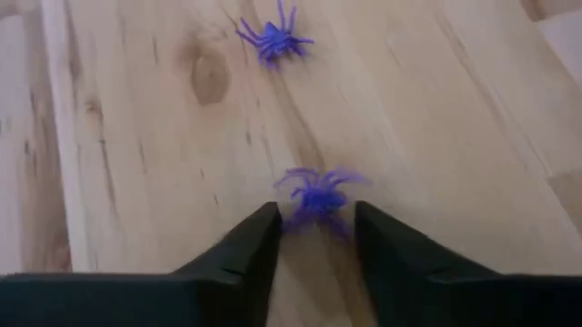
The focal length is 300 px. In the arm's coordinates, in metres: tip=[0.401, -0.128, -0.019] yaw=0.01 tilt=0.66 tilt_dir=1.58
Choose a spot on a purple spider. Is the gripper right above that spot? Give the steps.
Purple spider: pixel (317, 194)
Spot straight below the gripper: (320, 217)
Offset right in the picture: about -0.001 m
Offset up in the picture: about 0.007 m
Picture right, in the arm's axes = (cos(yaw), sin(yaw)) = (cos(0.01), sin(0.01)) = (1.000, 0.010)
Picture up, in the arm's axes = (-sin(yaw), cos(yaw)) = (-0.010, 1.000)
Move = offset right * picture right + offset up * picture up = -0.001 * (1.000, 0.010) + 0.007 * (-0.010, 1.000) = (-0.001, 0.007) m
Target = tip + move = (0.401, -0.128) + (-0.001, 0.007) = (0.400, -0.121) m
Distance to move = sqrt((-0.001)^2 + 0.007^2) = 0.007 m
Lined up (within 0.02 m)? 0.007 < 0.02, so yes
